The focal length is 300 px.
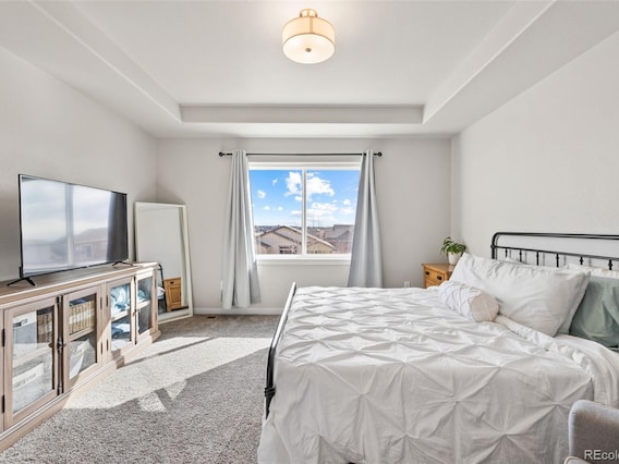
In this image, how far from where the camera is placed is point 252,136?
4105 millimetres

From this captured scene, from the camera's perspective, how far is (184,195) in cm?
419

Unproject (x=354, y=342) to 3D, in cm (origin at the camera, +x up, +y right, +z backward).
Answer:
(-60, 24, -162)

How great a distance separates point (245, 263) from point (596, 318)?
3.46 meters

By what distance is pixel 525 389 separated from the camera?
128 centimetres

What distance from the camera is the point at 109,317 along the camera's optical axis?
8.32 ft

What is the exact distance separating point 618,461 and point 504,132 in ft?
9.24

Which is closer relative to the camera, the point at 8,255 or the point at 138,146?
the point at 8,255

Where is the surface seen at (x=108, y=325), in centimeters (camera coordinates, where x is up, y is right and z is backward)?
(-80, -173, -252)

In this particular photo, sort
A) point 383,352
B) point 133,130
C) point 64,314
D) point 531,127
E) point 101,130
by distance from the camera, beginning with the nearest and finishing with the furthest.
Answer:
1. point 383,352
2. point 64,314
3. point 531,127
4. point 101,130
5. point 133,130

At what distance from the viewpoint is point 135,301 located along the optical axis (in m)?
2.93

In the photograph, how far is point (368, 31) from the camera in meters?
2.17

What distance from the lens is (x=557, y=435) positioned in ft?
4.15

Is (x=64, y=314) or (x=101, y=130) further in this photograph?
(x=101, y=130)

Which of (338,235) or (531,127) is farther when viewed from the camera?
(338,235)

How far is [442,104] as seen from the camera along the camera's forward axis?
300 cm

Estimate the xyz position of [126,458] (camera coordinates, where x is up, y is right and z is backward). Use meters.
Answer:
(-1.24, -1.00, -1.62)

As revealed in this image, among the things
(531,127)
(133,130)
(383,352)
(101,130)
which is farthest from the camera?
(133,130)

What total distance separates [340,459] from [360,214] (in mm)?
3148

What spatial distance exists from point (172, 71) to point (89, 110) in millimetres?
945

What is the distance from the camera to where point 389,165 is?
4182 mm

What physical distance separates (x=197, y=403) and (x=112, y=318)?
116 centimetres

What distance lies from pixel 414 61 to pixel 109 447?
11.6 feet
